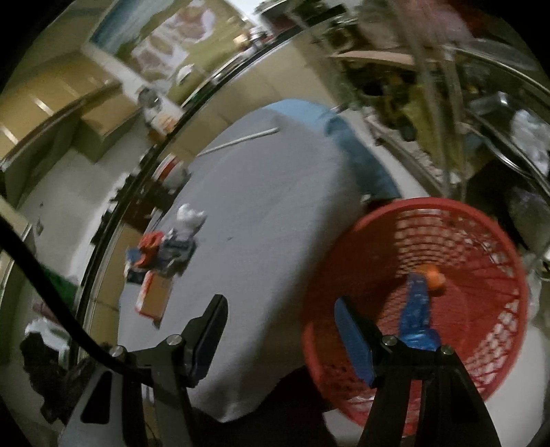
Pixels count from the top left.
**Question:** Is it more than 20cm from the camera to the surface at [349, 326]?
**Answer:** no

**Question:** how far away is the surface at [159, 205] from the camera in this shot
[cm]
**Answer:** 64.1cm

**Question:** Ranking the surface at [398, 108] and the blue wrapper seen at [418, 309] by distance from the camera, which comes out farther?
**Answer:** the surface at [398, 108]

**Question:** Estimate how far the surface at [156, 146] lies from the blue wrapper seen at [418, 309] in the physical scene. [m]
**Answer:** 2.410m

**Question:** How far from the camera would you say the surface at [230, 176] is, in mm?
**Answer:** 417mm

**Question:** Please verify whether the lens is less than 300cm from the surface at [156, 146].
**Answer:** yes

